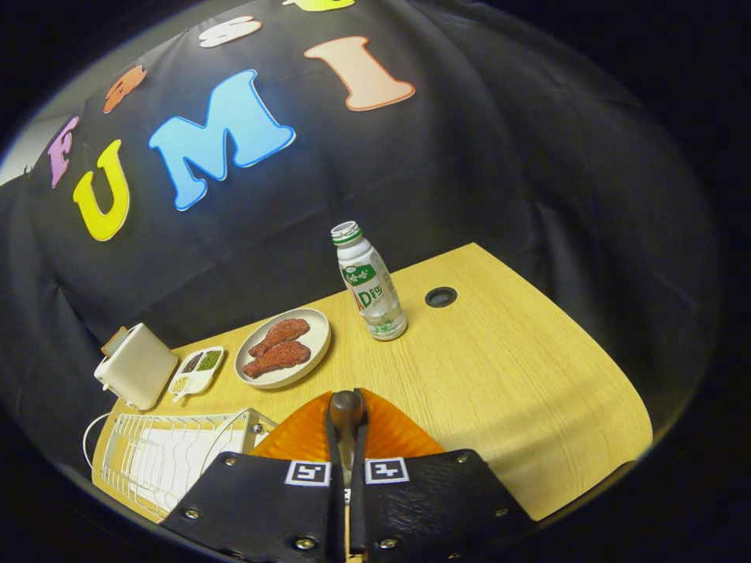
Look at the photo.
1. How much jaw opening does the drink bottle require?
about 0.055 m
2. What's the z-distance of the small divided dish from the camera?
about 0.491 m
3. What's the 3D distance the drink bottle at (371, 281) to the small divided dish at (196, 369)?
about 0.475 m
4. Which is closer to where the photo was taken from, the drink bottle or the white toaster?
the drink bottle
